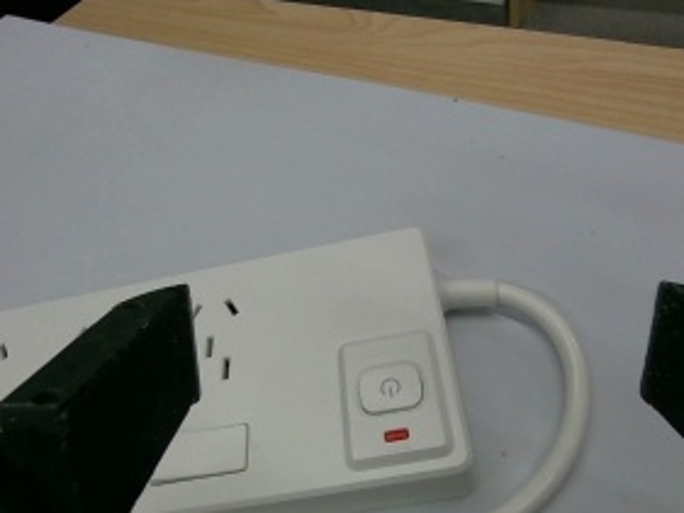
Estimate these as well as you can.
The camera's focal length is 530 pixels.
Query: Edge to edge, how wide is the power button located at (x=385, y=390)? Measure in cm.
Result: 1.3
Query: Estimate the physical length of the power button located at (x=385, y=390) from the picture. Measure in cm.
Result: 1.9
